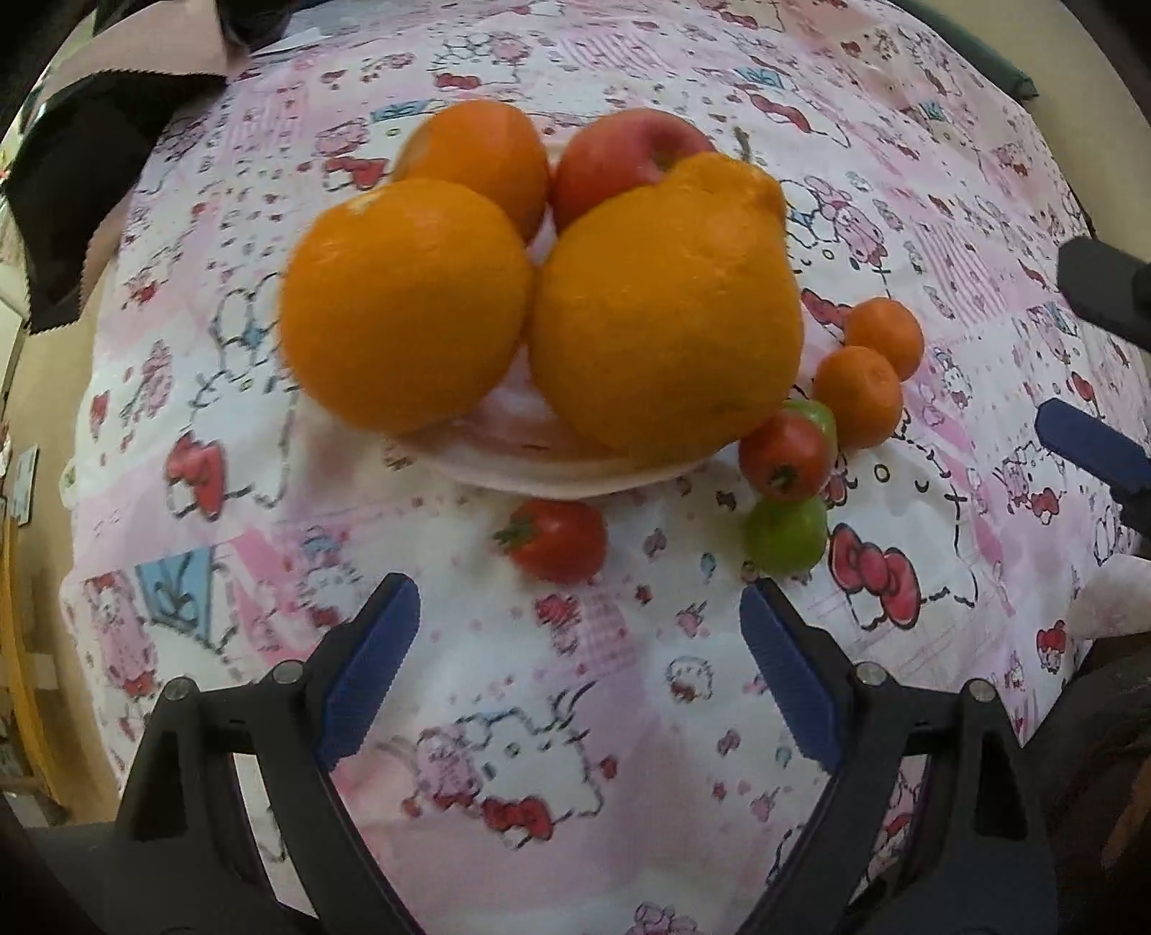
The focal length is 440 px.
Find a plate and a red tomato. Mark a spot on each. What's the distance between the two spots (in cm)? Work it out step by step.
Plate: at (532, 460), depth ≈ 14.8 cm
Red tomato: at (557, 540), depth ≈ 13.0 cm
Difference across the image ≈ 2.5 cm
Depth difference = 14.8 − 13.0 = 1.8 cm
Straight-line distance = √(difference across the image² + depth difference²) = √(2.5² + 1.8²) = 3.1 cm
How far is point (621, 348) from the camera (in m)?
0.102
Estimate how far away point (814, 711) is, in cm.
6.6
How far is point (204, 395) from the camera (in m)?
0.158
